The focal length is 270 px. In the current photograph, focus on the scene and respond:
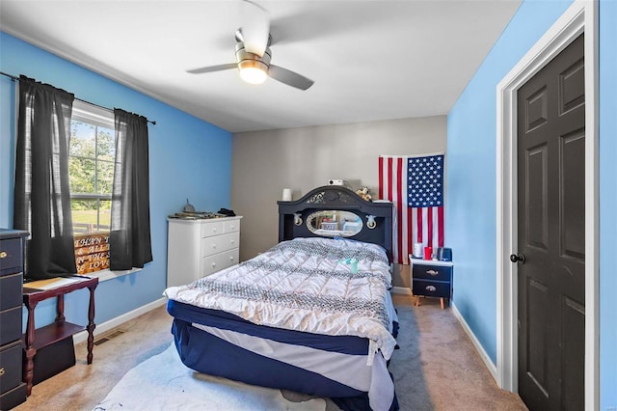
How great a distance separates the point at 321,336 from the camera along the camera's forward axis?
158cm

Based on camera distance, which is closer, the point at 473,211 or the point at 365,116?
the point at 473,211

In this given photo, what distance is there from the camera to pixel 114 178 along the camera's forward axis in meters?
2.77

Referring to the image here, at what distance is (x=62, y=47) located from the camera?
7.12 feet

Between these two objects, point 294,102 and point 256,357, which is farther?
point 294,102

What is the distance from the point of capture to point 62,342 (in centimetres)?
206

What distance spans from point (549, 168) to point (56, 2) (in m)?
3.08

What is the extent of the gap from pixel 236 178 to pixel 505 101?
12.8ft

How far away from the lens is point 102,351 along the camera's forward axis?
90.6 inches

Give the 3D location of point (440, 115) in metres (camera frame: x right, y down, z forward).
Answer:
(1.81, -1.24, 3.75)

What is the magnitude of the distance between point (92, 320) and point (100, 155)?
1570 mm

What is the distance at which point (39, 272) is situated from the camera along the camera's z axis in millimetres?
2094

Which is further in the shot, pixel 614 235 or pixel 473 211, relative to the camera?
pixel 473 211

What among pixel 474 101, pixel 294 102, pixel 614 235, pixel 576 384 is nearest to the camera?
pixel 614 235

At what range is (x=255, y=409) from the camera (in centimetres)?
166

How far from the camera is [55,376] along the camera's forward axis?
197cm

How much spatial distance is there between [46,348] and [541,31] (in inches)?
147

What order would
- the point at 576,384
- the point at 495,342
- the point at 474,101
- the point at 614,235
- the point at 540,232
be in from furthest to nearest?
the point at 474,101
the point at 495,342
the point at 540,232
the point at 576,384
the point at 614,235

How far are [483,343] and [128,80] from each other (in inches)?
162

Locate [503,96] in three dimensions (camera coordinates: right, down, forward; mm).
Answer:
(1371, -761, 1911)

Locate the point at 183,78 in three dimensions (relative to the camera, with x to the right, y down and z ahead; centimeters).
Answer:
(-124, -126, 271)

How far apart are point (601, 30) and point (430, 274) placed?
9.30 ft

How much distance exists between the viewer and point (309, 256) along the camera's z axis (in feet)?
10.6
